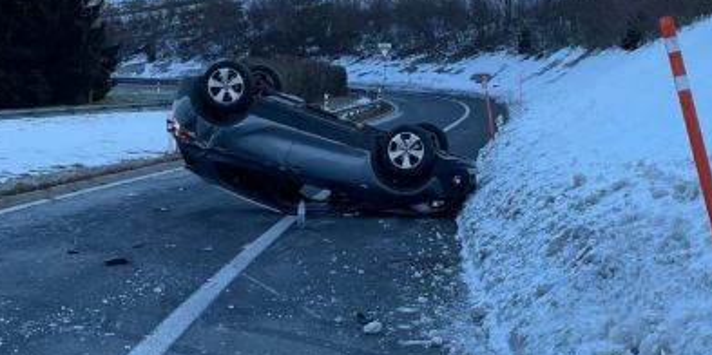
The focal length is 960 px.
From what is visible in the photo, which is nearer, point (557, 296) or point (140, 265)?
point (557, 296)

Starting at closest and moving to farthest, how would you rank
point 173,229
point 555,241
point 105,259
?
point 555,241 → point 105,259 → point 173,229

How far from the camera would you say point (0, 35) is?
39.0 m

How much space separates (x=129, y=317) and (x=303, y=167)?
4343 mm

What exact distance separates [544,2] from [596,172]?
64.2m

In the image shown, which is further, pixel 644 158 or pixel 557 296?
pixel 644 158

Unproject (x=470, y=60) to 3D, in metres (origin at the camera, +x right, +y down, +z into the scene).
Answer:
(8.79, -8.96, 73.20)

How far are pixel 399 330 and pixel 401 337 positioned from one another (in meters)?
0.17

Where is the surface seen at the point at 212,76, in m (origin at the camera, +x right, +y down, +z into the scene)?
(-1.59, -1.15, 11.15)

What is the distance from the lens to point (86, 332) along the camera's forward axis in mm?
6650

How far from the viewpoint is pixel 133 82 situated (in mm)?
64484

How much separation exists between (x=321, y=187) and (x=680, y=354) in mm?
6755

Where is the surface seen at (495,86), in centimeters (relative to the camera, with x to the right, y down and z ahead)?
(897, -586, 6108)

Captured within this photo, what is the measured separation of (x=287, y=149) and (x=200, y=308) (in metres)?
4.07

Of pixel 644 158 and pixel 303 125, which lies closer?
pixel 644 158

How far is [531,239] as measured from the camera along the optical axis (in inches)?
323

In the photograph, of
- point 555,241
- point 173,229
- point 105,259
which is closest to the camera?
point 555,241

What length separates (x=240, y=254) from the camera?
924 cm

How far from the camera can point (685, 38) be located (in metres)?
20.7

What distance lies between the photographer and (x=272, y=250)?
9.40m

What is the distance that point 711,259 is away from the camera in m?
5.56

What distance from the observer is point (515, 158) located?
1337cm

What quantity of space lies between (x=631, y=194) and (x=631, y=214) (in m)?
0.65
